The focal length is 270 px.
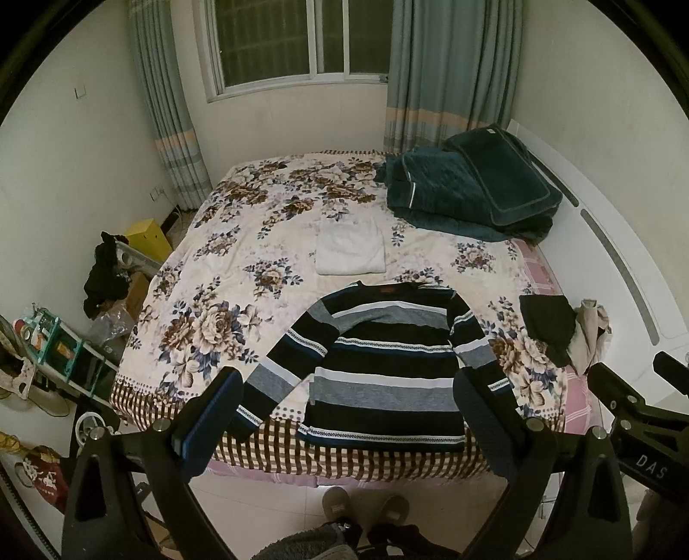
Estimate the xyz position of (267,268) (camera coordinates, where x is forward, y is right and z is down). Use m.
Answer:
(0.920, -0.261, -0.071)

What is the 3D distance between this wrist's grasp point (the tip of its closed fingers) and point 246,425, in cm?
58.9

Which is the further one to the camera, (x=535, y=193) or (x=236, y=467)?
(x=535, y=193)

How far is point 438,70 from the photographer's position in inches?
39.91

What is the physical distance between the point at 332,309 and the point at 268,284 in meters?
0.245

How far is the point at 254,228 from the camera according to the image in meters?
1.059

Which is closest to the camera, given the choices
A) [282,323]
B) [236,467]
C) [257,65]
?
[236,467]

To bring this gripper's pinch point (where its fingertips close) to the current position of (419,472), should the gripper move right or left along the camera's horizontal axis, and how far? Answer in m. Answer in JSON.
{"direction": "right", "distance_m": 0.191}

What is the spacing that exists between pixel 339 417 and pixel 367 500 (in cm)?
48.7

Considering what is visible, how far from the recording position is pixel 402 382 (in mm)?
663

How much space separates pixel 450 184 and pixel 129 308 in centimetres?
166.1

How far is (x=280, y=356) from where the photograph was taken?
710mm

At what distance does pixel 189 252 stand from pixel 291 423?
81.2cm

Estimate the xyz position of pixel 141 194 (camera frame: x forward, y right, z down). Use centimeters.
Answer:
(138.4, -137.5, -64.5)

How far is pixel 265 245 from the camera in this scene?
99.4cm

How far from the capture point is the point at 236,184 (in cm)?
131.5

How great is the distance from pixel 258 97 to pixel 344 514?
208.5 centimetres

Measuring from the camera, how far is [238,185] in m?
1.313

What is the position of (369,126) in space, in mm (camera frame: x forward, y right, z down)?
(1428, 171, -996)

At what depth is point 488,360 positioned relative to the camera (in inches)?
26.49

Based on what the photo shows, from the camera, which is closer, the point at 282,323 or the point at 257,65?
the point at 282,323

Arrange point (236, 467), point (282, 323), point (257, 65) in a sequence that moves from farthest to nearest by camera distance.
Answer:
point (257, 65), point (282, 323), point (236, 467)

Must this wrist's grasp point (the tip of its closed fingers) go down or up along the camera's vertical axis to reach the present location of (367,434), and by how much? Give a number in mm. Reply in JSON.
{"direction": "down", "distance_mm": 317}

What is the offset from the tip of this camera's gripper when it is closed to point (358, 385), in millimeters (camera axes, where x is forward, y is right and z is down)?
(528, 42, 215)

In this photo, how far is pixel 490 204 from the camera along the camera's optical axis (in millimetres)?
922

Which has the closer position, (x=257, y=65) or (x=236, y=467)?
(x=236, y=467)

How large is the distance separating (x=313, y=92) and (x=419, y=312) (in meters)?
1.374
